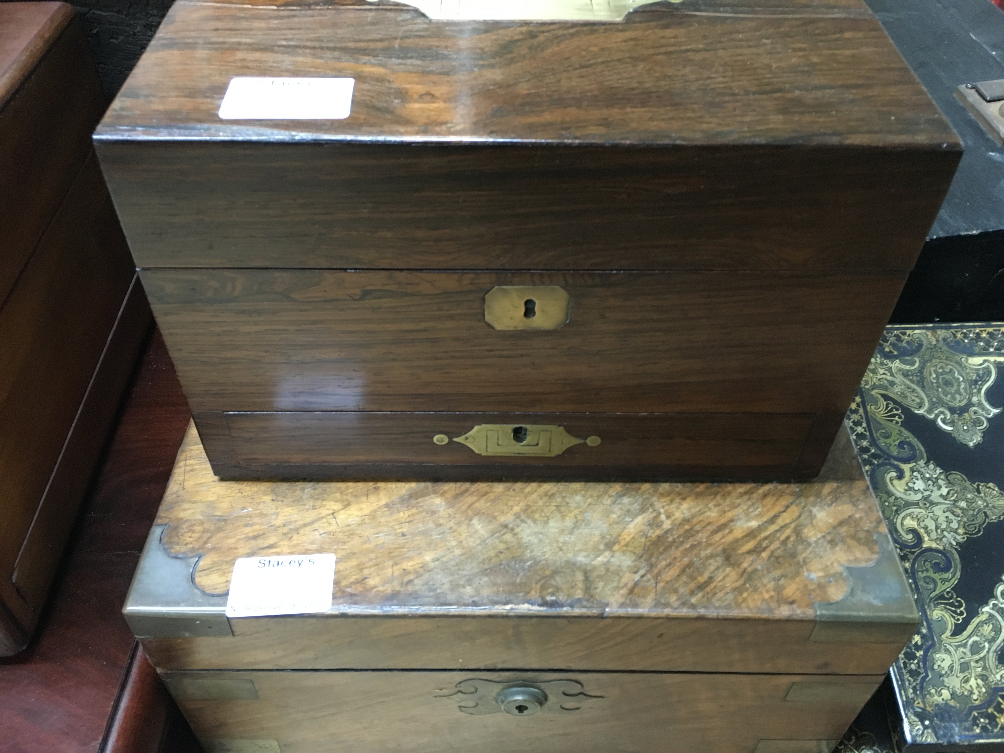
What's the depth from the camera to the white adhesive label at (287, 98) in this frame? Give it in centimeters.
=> The depth is 44.3 cm.
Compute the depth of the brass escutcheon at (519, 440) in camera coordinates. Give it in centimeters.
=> Roughly 53.8 cm.
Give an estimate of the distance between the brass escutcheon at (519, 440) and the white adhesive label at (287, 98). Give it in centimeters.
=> ~18.0 cm
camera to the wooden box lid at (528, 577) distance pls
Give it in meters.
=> It's 0.520 m away.
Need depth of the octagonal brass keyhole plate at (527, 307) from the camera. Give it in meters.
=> Around 0.478 m.
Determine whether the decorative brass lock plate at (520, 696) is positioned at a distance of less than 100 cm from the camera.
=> yes
